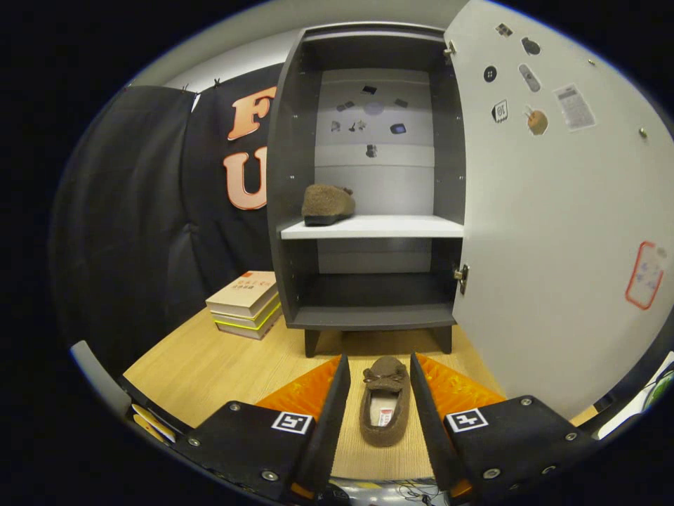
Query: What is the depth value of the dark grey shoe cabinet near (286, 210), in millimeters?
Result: I'd estimate 411 mm.
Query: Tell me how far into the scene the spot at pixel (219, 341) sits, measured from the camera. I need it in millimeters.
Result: Close to 489 mm.
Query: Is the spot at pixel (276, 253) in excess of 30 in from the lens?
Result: no
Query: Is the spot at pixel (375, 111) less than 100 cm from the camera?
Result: yes
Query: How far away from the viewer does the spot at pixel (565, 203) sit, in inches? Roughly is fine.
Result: That's 4 in.
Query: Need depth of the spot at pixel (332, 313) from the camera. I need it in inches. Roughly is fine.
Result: The camera is 17 in from the spot at pixel (332, 313).
